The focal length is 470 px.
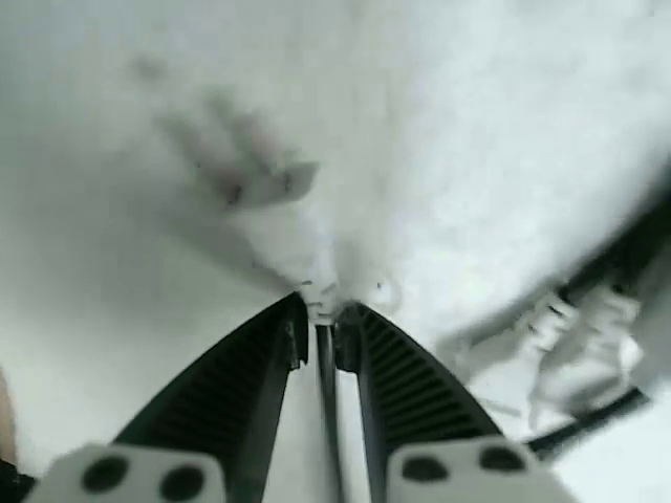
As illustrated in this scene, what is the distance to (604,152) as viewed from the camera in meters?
0.104

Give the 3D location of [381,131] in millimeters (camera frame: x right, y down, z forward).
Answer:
(11, -24, 102)

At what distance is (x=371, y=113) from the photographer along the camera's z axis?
0.101m

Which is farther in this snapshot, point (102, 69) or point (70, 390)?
point (70, 390)

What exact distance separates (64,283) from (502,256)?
0.115m

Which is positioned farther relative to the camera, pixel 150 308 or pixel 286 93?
pixel 150 308

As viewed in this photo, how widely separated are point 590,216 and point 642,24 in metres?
0.042

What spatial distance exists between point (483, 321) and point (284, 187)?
2.60 inches

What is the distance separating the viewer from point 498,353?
130 mm

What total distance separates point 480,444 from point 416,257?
51 mm

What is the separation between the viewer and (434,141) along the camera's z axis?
0.104 meters

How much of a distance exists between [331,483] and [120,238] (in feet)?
0.382

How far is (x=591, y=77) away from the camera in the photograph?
96mm

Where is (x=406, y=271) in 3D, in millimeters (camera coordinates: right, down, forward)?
(20, 7, 122)

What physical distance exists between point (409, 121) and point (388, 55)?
0.014 meters

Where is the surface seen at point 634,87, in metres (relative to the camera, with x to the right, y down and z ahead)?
(0.062, -0.032, 0.096)

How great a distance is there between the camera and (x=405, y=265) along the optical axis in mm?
121

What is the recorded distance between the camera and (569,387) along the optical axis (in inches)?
5.10

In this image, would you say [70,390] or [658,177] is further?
[70,390]

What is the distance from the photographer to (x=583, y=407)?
0.437ft

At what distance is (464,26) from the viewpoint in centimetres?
9.1
